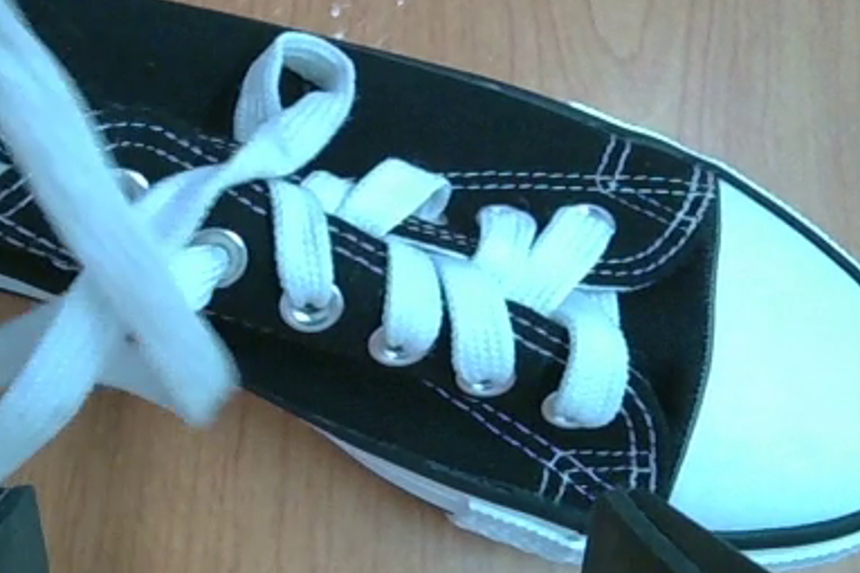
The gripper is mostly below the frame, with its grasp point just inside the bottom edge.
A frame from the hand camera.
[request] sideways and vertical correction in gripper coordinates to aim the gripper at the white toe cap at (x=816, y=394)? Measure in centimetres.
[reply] right 8.9 cm; down 2.1 cm
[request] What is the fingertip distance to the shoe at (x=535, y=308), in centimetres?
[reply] approximately 6.6 cm
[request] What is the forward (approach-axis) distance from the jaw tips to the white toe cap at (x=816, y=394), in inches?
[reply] approximately 2.3 in
